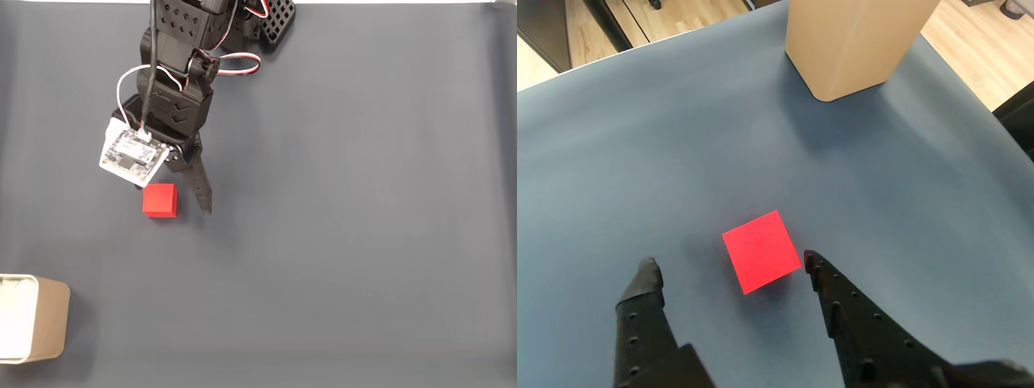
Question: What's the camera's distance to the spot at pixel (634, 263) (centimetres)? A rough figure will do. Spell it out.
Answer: Sixteen centimetres.

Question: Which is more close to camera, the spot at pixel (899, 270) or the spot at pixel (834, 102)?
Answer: The spot at pixel (899, 270).

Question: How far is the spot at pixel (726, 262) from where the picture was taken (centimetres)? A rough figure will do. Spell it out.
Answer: Sixteen centimetres.

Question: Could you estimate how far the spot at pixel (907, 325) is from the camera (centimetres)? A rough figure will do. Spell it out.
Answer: Fifteen centimetres.

